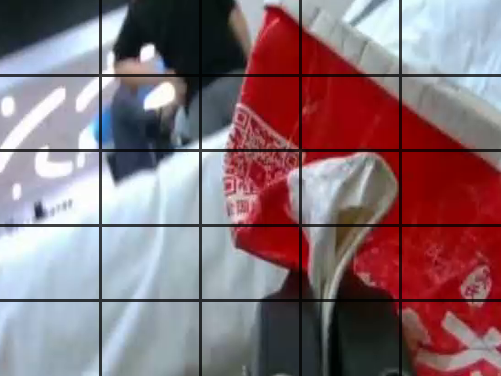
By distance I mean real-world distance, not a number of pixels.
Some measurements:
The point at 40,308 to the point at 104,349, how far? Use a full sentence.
Taking depth into account, the point at 40,308 and the point at 104,349 are 80 mm apart.

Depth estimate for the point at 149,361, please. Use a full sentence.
The point at 149,361 lies at roughly 506 mm from the camera.

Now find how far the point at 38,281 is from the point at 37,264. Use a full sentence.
The point at 37,264 and the point at 38,281 are 16 mm apart.

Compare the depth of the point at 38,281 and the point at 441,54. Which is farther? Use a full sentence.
Ranking the point at 38,281 and the point at 441,54 by depth, the farther comes out as the point at 441,54.

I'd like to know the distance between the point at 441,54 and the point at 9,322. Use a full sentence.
The distance separating the point at 441,54 and the point at 9,322 is roughly 589 mm.

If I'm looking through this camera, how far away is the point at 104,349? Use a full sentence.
Judging by eye, the point at 104,349 is 506 mm from the camera.

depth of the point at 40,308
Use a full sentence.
The scene depth at the point at 40,308 is 514 mm.

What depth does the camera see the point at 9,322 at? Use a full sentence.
The scene depth at the point at 9,322 is 507 mm.

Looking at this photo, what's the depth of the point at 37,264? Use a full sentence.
Seen from the camera, the point at 37,264 lies at a depth of 531 mm.

